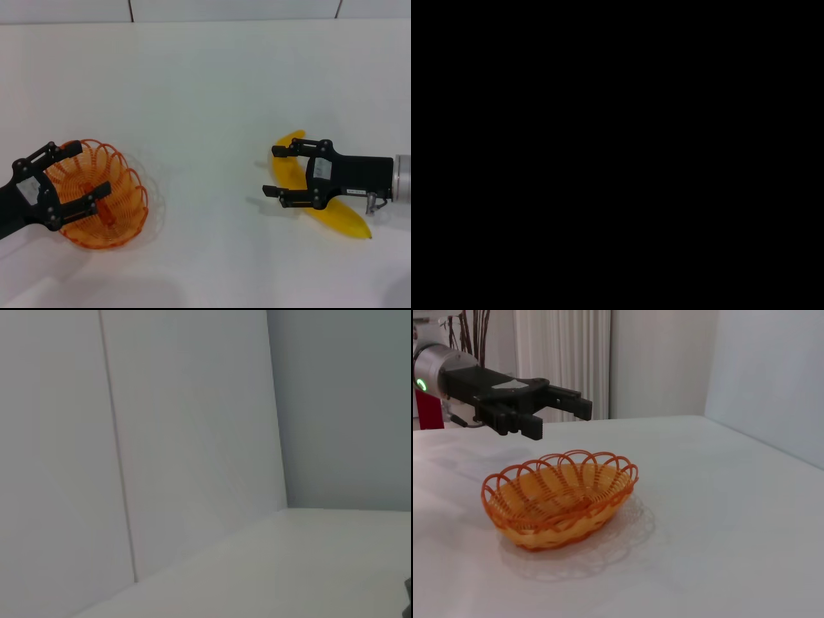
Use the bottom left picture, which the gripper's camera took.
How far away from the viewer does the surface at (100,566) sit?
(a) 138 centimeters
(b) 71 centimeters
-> b
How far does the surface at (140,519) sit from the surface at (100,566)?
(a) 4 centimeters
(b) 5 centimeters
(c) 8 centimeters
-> c
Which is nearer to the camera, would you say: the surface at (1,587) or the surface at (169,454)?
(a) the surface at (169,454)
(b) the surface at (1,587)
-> b
